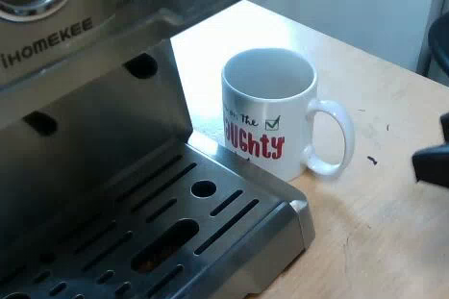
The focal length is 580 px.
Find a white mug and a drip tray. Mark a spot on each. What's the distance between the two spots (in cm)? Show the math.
White mug: at (271, 102), depth ≈ 45.5 cm
Drip tray: at (189, 235), depth ≈ 40.7 cm
Difference across the image ≈ 11.4 cm
Depth difference = 45.5 - 40.7 = 4.8 cm
Straight-line distance = √(difference across the image² + depth difference²) = √(11.4² + 4.8²) = 12.4 cm
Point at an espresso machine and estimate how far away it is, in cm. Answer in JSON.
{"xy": [134, 235], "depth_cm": 39.8}
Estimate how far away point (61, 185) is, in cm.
39.1
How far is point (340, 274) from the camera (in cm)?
45.9
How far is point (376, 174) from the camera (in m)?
0.545
